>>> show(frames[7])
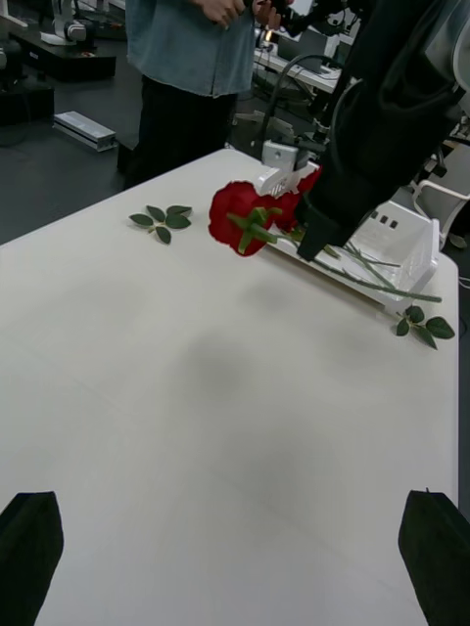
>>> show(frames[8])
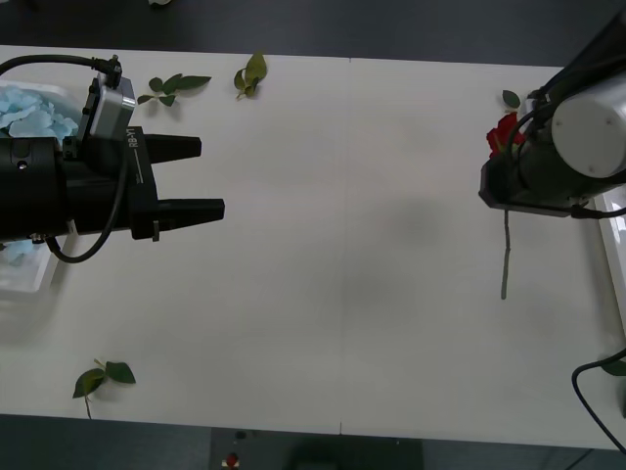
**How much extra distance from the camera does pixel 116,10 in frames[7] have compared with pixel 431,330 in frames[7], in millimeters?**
3885

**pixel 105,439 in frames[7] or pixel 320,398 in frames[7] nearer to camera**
pixel 105,439 in frames[7]

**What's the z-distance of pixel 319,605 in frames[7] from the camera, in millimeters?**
356

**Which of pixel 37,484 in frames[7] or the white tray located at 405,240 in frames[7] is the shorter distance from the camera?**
pixel 37,484 in frames[7]

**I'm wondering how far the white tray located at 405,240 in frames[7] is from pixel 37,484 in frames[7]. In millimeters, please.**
854

